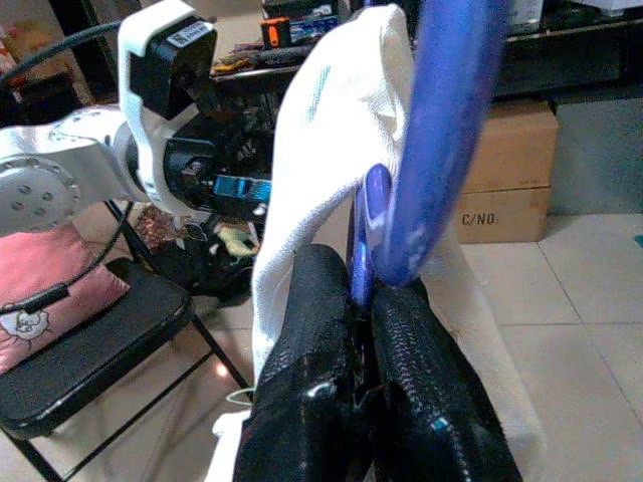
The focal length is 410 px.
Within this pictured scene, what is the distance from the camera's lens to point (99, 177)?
0.905 feet

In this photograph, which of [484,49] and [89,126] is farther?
[89,126]

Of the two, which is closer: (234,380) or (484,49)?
(484,49)

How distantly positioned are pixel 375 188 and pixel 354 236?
1.2cm

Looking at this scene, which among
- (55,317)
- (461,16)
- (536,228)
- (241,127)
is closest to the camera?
(461,16)

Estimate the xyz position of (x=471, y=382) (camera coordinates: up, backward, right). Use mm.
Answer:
(-22, -60, 22)

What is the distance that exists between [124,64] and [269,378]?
202 mm

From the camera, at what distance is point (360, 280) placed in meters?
0.079

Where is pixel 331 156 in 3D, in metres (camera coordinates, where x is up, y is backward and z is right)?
(0.023, -0.118, 0.003)

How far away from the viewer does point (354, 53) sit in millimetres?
133

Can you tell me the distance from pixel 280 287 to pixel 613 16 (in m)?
1.214

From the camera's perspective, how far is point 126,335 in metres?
0.833

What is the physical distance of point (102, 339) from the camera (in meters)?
0.832

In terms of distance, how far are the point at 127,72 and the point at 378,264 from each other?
19.8 cm

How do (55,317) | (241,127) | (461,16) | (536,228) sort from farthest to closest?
(536,228)
(55,317)
(241,127)
(461,16)

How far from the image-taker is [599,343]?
0.959 meters

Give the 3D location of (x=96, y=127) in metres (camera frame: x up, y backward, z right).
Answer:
(0.072, -0.264, -0.148)

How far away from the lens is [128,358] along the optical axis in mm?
808

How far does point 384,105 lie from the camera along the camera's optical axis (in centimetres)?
12.0

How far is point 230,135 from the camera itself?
23.3 cm

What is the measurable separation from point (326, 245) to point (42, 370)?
935mm

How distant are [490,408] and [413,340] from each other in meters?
0.014

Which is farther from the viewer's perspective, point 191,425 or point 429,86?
point 191,425
